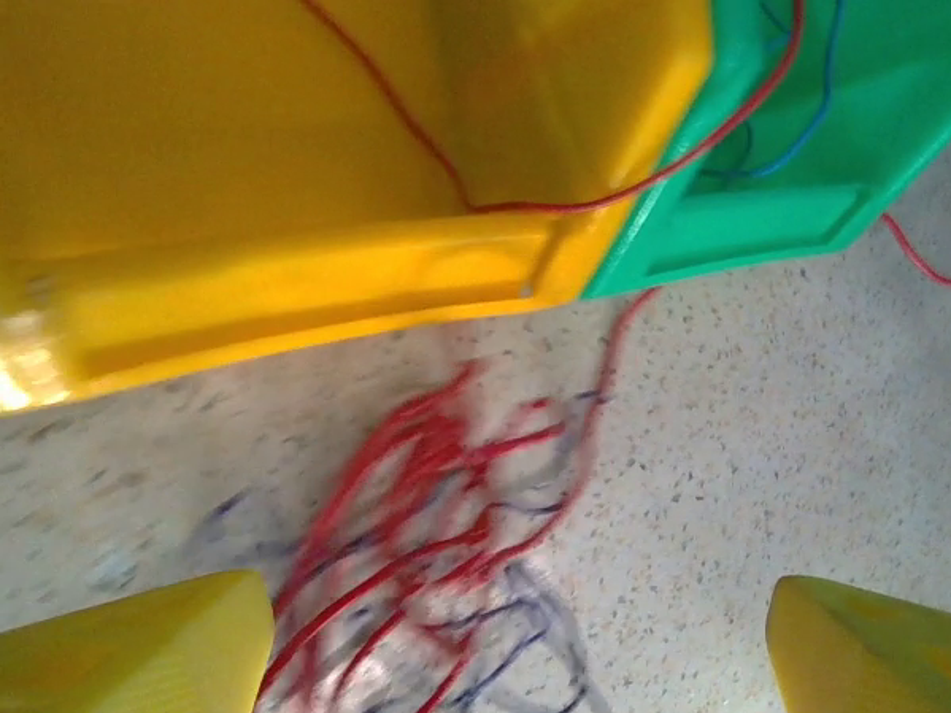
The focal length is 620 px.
Input: How far should the end effector advance along its axis to be level with the yellow bin at pixel x=319, y=159 (centimetres)? Tell me briefly.
Output: The yellow bin at pixel x=319, y=159: 8.5 cm.
Input: right of the claw: the yellow bin at pixel x=319, y=159?
Output: No
